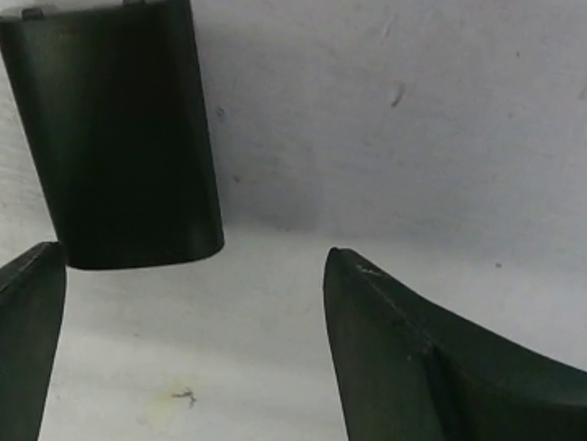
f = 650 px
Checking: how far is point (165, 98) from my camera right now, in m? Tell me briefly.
The distance from the camera to point (165, 98) is 0.123 metres.
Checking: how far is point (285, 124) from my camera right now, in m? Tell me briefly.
The distance from the camera to point (285, 124) is 0.142 metres.
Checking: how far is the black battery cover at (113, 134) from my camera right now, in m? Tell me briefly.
The distance from the camera to the black battery cover at (113, 134) is 0.125 metres.
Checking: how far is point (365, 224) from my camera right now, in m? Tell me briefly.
The distance from the camera to point (365, 224) is 0.162 metres.
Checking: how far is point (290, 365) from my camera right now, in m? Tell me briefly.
The distance from the camera to point (290, 365) is 0.195 metres.
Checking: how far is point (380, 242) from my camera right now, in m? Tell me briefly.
The distance from the camera to point (380, 242) is 0.166 metres.
